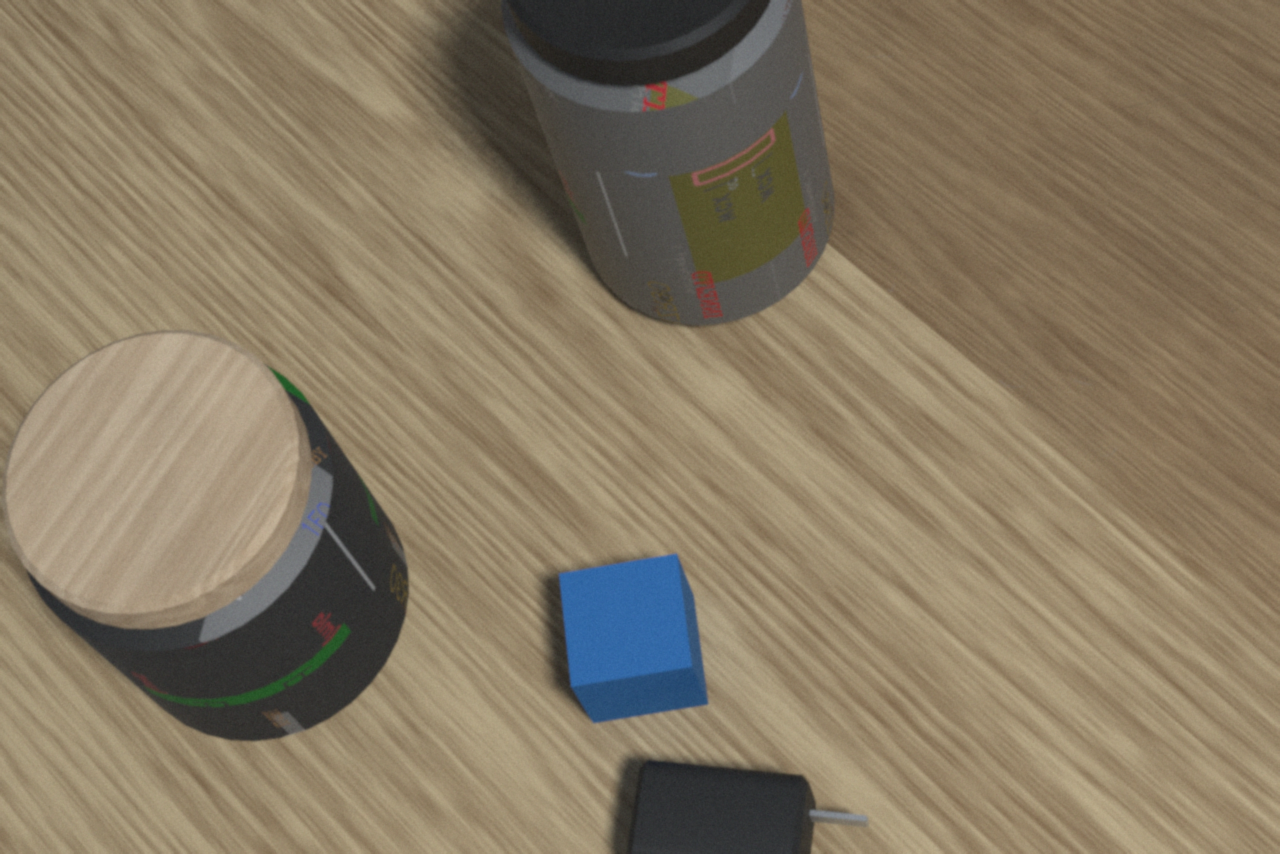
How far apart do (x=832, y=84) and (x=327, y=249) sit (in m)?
0.164

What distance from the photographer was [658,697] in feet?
2.016

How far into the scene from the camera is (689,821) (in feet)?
1.913

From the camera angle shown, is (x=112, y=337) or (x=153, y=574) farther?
(x=112, y=337)

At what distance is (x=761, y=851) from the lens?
577mm

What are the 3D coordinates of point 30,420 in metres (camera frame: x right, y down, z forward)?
(-0.154, -0.002, 0.577)

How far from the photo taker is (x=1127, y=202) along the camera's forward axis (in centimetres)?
66.9

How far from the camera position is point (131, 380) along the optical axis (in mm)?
577

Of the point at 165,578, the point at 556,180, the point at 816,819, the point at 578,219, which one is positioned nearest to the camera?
the point at 165,578

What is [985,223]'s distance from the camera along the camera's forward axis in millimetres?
674

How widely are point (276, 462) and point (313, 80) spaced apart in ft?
0.695

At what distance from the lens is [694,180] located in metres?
0.594

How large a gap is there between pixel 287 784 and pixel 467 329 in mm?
146

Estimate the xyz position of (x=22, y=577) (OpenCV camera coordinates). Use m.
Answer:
(-0.183, 0.045, 0.676)

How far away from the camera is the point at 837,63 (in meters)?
0.706

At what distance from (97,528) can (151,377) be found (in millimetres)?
42

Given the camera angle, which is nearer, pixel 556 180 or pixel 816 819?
pixel 816 819

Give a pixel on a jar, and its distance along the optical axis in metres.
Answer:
(206, 535), 0.555 metres
